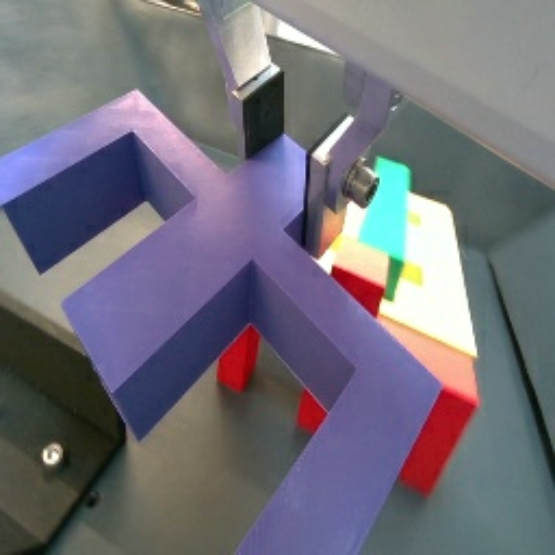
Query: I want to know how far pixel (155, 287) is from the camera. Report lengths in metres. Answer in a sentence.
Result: From the viewpoint of this photo, pixel (155, 287) is 0.109 m away.
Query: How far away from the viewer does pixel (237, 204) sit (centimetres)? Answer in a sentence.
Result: From the viewpoint of this photo, pixel (237, 204) is 13.0 cm away.
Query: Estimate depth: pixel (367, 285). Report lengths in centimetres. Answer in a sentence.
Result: The range from the camera to pixel (367, 285) is 18.3 cm.
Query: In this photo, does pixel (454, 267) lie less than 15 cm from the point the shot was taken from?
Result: no
